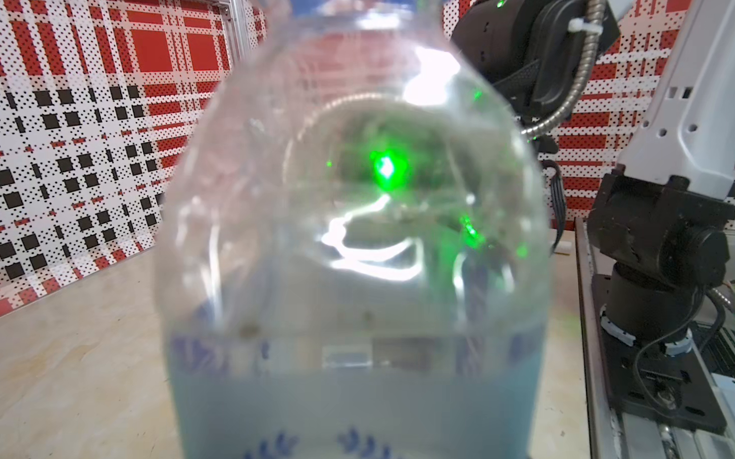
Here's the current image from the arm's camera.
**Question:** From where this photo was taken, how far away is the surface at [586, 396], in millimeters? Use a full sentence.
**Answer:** The surface at [586, 396] appears at a camera distance of 299 millimeters.

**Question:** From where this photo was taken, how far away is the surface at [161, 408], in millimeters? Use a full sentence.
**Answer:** The surface at [161, 408] appears at a camera distance of 315 millimeters.

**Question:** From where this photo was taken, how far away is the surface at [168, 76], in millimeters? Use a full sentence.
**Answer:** The surface at [168, 76] appears at a camera distance of 679 millimeters.

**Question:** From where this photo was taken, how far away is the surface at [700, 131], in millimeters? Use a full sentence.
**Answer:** The surface at [700, 131] appears at a camera distance of 244 millimeters.

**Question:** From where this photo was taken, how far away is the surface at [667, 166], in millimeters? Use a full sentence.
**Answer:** The surface at [667, 166] appears at a camera distance of 258 millimeters.

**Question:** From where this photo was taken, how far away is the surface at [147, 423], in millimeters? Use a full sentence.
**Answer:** The surface at [147, 423] appears at a camera distance of 301 millimeters.

